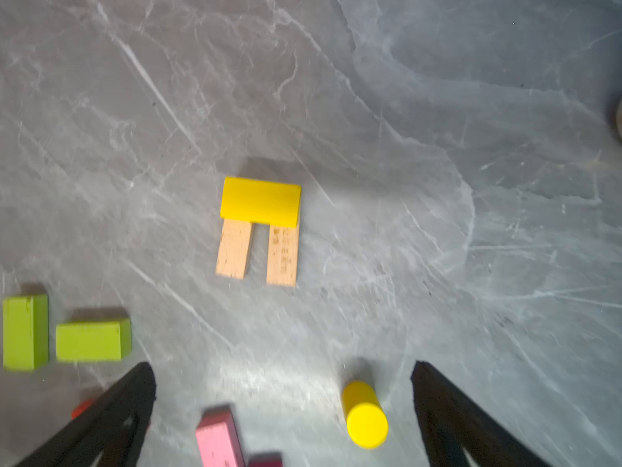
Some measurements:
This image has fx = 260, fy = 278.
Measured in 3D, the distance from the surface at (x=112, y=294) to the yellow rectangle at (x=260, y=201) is 16.5 centimetres.
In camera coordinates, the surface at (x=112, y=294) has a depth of 22.4 centimetres.
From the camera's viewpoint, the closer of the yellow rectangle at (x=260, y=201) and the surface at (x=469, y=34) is the yellow rectangle at (x=260, y=201).
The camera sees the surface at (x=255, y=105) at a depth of 22.7 centimetres.
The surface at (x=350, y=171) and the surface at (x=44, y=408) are 35.0 centimetres apart.
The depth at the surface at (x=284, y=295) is 22.8 centimetres.
